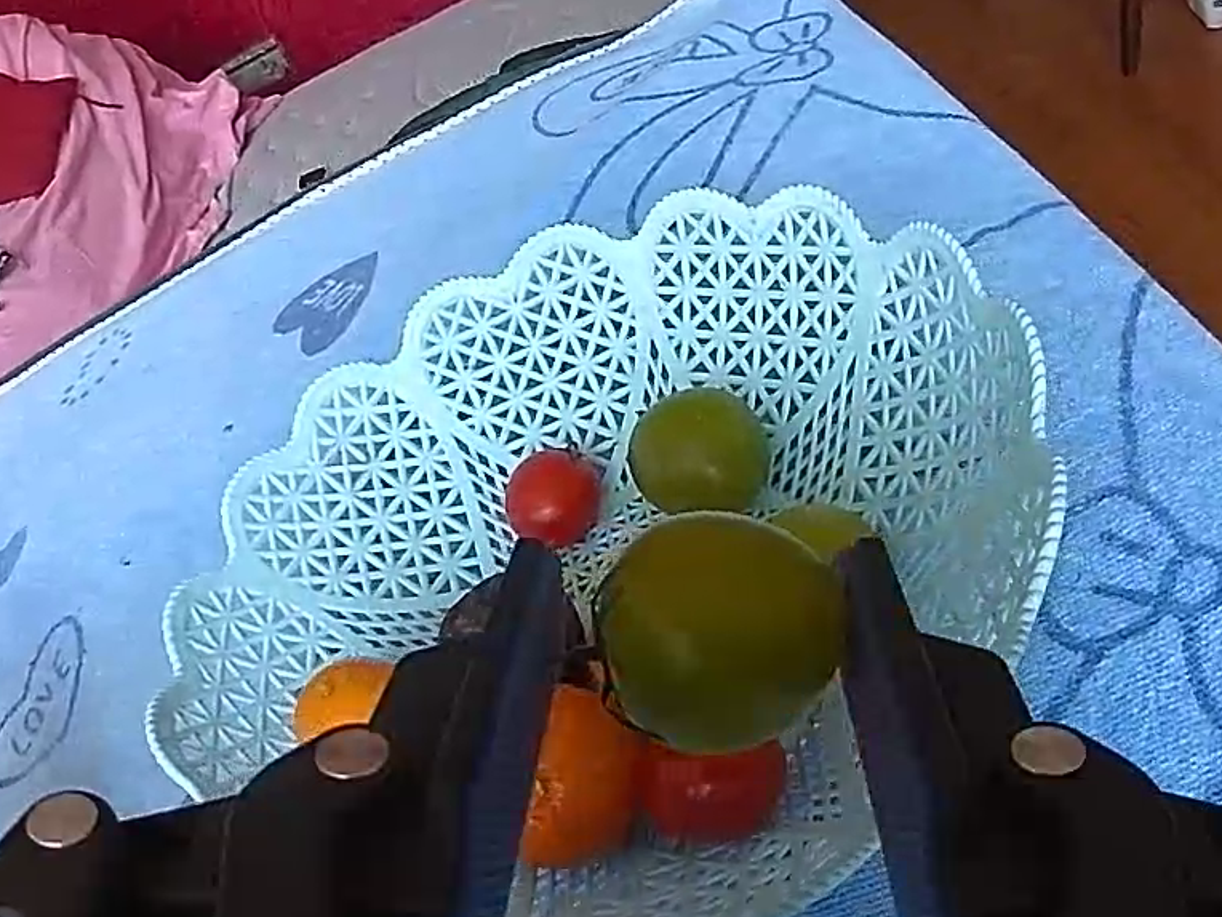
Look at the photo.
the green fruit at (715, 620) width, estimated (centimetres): 3
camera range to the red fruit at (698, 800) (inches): 7
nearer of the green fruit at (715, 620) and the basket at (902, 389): green fruit
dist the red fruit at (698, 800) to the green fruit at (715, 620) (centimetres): 8
